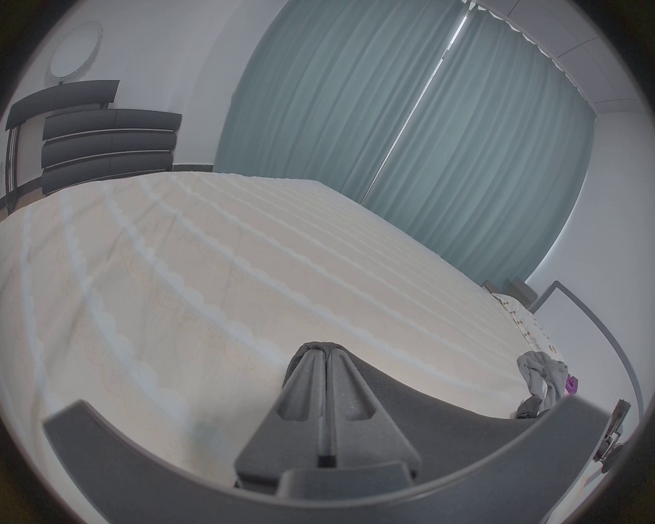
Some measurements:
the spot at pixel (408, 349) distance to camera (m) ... 0.208
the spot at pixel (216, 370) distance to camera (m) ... 0.101
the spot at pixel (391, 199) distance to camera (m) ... 1.246
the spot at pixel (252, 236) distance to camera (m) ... 0.262
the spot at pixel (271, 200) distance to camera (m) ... 0.434
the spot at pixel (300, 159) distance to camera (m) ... 1.341
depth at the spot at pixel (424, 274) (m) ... 0.518
